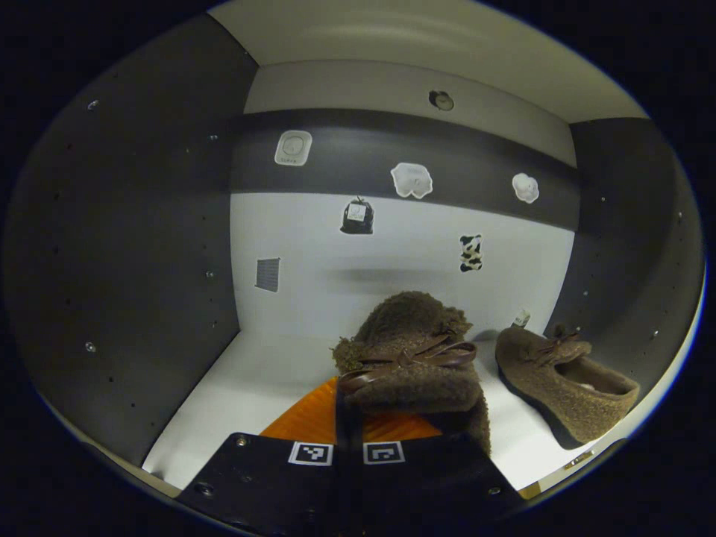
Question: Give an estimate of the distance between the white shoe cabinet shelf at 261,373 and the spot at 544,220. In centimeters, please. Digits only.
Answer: 43.5

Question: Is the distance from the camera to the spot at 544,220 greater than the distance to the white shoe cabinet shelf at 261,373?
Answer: Yes

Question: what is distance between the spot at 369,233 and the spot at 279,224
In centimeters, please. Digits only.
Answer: 10.5

